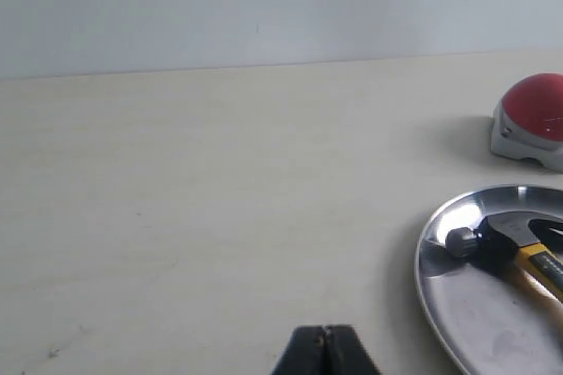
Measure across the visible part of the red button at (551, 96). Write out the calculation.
Real size ≈ 6.9 cm
Edge pixels: (541, 137), (557, 74)
Size in the image = √((557 − 541)² + (137 − 74)²) = 65 px
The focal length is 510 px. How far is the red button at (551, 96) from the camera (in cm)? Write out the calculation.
Distance = focal length × real size ÷ size in the image = 510 × 6.9 ÷ 65 = 54.1 cm
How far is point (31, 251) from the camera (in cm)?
37.0
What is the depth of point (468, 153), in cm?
53.3
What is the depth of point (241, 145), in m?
0.494
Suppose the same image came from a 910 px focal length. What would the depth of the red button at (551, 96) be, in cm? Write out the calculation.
Distance = focal length × real size ÷ size in the image = 910 × 6.9 ÷ 65 = 96.6 cm
